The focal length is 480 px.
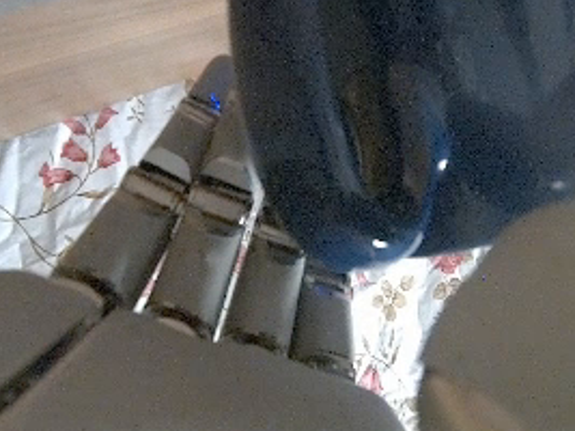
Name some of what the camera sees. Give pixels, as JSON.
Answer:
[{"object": "dark blue mug", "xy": [421, 20]}]

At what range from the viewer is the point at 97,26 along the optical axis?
1.000 feet

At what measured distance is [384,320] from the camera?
0.590 m

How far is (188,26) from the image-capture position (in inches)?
14.61

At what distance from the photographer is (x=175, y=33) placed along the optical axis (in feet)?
1.227

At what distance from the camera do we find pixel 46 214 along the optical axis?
480mm

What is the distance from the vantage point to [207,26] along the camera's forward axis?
0.391 metres

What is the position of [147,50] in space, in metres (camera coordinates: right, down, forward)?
(-0.108, -0.119, 0.386)

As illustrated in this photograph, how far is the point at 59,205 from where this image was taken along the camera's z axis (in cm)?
48.4

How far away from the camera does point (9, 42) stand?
277 mm
